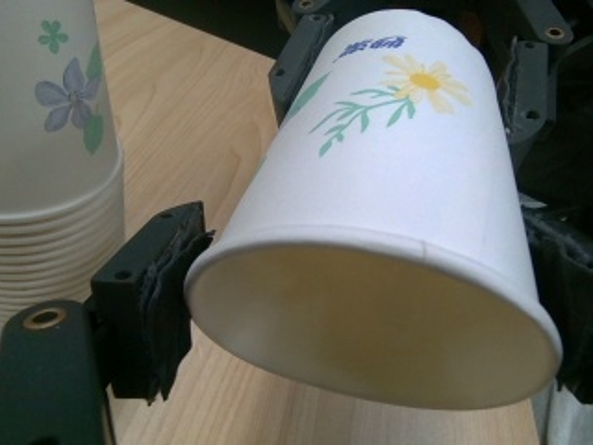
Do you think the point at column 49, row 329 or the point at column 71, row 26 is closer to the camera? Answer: the point at column 49, row 329
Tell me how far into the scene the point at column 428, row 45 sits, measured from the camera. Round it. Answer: 8 centimetres
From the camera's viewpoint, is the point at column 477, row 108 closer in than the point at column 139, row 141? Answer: yep
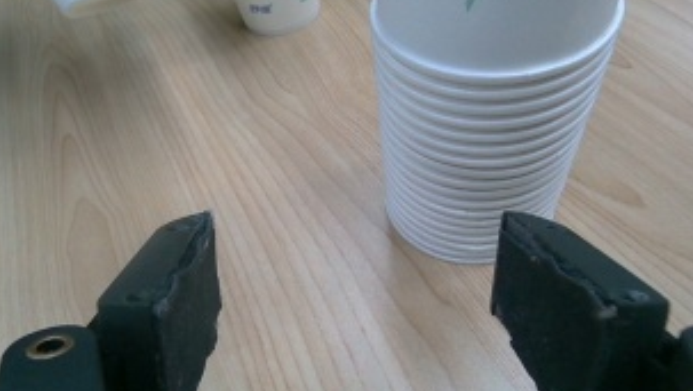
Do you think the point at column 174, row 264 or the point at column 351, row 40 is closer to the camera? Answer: the point at column 174, row 264
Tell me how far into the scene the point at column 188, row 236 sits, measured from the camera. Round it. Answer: 9 centimetres
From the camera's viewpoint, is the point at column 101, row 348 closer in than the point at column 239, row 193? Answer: yep
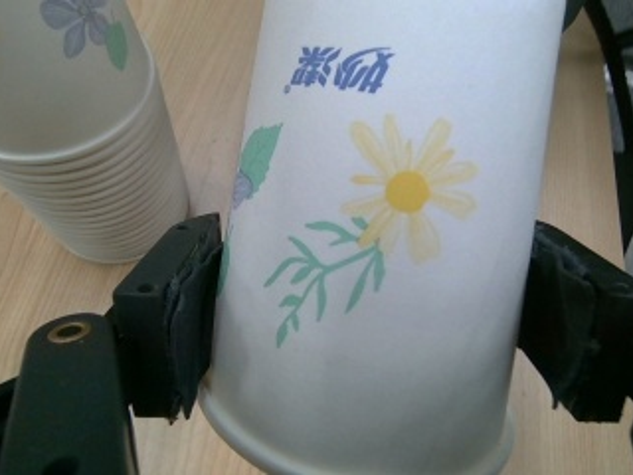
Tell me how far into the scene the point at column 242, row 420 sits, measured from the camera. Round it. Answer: 8 centimetres
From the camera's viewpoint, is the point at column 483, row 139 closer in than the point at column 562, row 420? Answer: yep
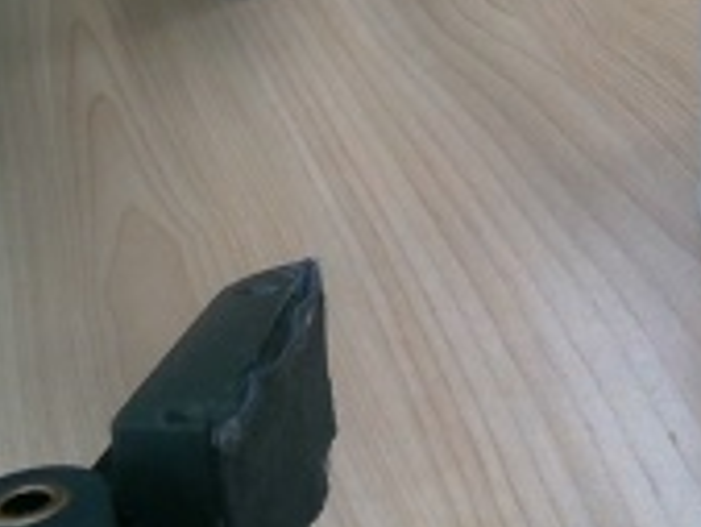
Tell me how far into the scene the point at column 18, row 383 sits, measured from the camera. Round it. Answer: 25 centimetres
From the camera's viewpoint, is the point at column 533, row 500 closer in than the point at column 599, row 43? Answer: yep
